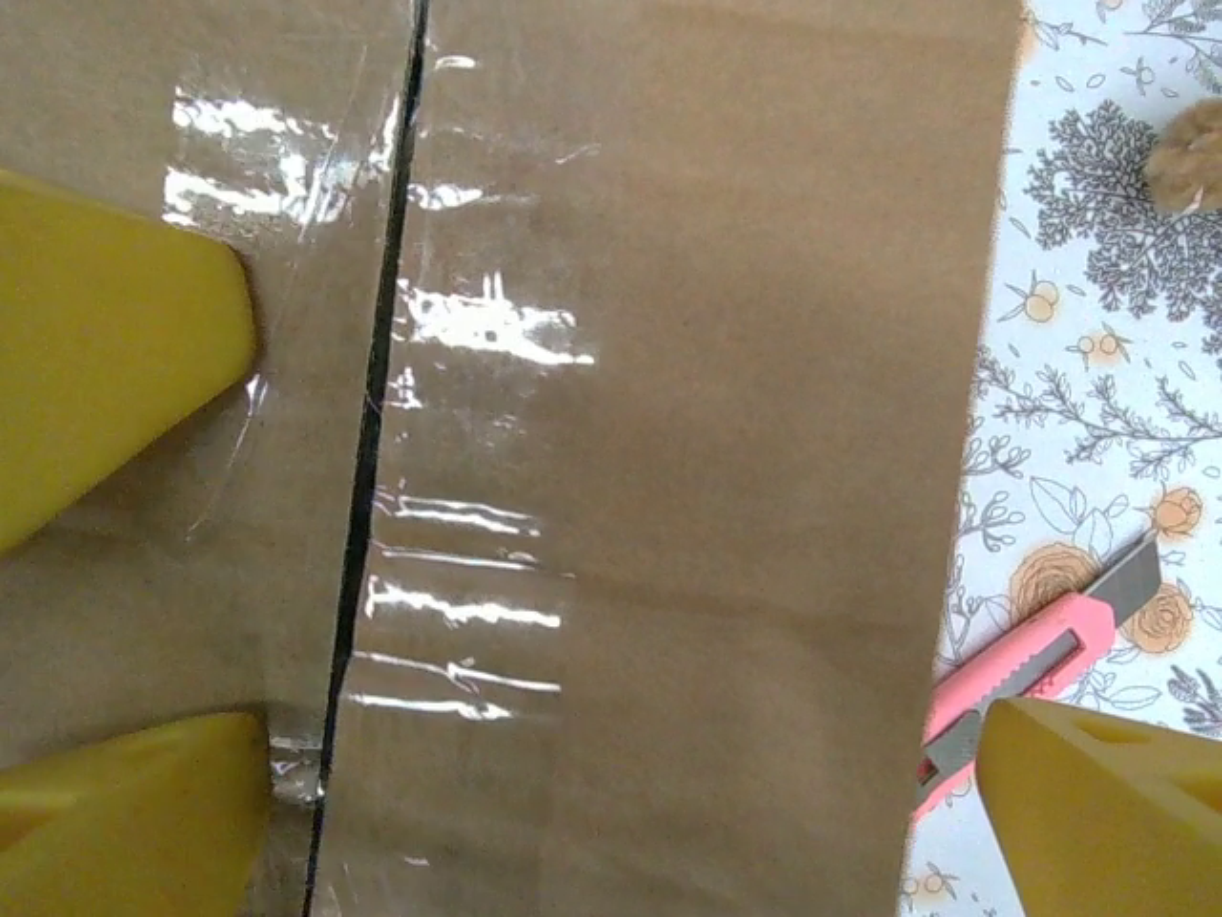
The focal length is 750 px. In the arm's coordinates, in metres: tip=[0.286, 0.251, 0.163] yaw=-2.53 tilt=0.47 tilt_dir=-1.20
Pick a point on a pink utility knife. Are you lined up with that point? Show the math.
Pink utility knife: pixel (1041, 658)
Where the gripper would land: (626, 742)
Gap right in the image ≈ 0.167 m
Gap up in the image ≈ -0.035 m, ignoring height (the point only appears above the landing spot because of the viewpoint)
Image right, in the arm's axes = (cos(yaw), sin(yaw)) = (cos(-2.53), sin(-2.53)) = (-0.819, -0.574)
Image up, in the arm's axes = (-sin(yaw), cos(yaw)) = (0.574, -0.819)
Move = gap right * image right + gap up * image up = 0.167 * (-0.819, -0.574) + (-0.035) * (0.574, -0.819) = (-0.157, -0.067) m
Target = tip + move = (0.286, 0.251) + (-0.157, -0.067) = (0.129, 0.184) m
Distance to move = sqrt((-0.157)^2 + (-0.067)^2) = 0.171 m
Lined up (within 0.02 m)? 0.171 >= 0.02, so no
